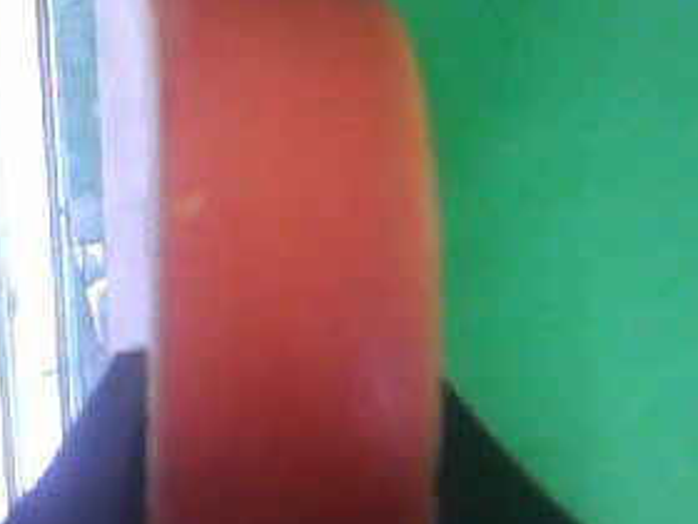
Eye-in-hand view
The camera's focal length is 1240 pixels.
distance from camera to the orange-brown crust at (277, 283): 0.074 m
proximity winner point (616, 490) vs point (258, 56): Point (258, 56)
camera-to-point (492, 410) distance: 0.229 m
